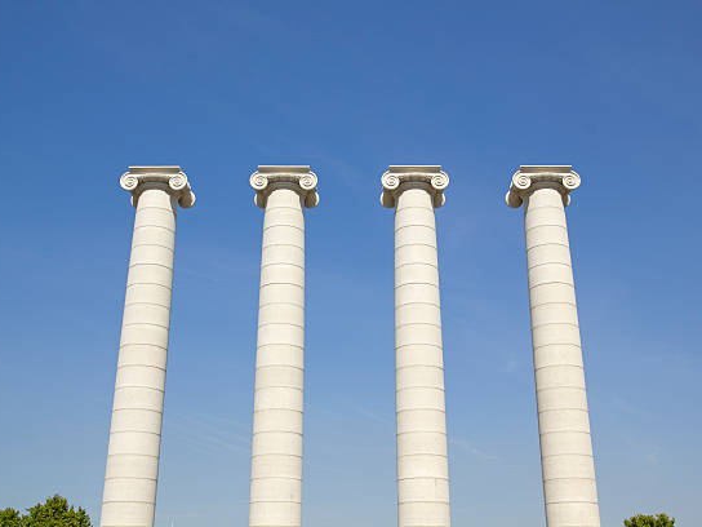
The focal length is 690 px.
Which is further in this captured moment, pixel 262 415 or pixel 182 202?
pixel 182 202

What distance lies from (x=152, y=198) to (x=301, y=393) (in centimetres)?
2149

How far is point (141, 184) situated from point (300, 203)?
1417 cm

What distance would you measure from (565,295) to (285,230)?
24.0m

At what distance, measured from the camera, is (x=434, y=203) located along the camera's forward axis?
206 feet

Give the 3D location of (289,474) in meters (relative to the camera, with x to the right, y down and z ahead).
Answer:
(-4.59, 15.80, 51.71)

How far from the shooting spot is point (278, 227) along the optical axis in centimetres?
5900

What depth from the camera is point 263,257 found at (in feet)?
193

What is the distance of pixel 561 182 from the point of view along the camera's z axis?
61114mm

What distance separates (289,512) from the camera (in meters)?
50.9

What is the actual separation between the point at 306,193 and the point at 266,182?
3651 mm

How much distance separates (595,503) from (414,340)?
59.4 ft

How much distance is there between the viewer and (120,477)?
51347 mm

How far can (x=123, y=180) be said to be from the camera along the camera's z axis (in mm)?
61083

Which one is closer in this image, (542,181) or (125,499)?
(125,499)

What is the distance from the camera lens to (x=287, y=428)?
52.6 m

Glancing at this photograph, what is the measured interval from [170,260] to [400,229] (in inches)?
785

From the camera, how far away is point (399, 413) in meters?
54.0

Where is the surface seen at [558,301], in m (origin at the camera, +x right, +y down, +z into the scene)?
(16.92, 3.11, 56.28)

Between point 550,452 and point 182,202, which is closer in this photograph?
point 550,452

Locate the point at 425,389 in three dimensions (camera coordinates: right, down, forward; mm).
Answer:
(5778, 9795, 53687)
